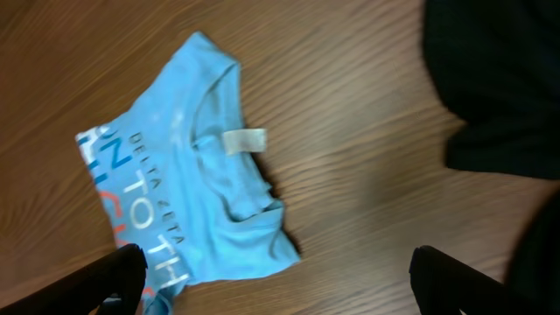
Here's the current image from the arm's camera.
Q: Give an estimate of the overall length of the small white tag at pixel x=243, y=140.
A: 4.9 centimeters.
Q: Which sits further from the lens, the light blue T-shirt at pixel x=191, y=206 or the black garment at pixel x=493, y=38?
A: The light blue T-shirt.
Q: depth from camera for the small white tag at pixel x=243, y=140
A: 32.0 centimeters.
